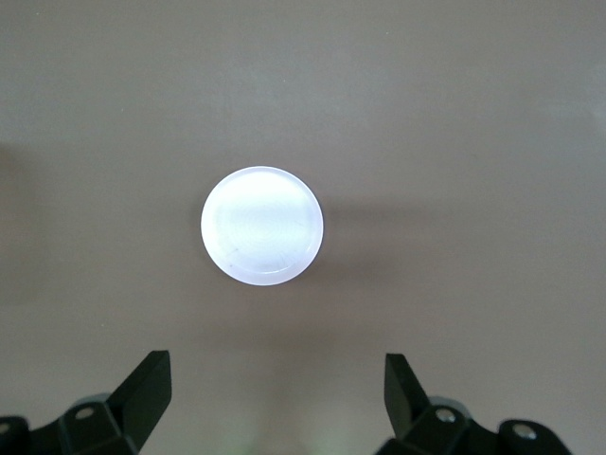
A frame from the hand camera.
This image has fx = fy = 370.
Up/down (gripper camera) from the gripper's centerline to the white plate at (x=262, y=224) - Up.
the white plate L-R distance from jaws - Left: 0.051 m.
the white plate forward separation from fingertips along the gripper's pointing direction - 0.410 m.
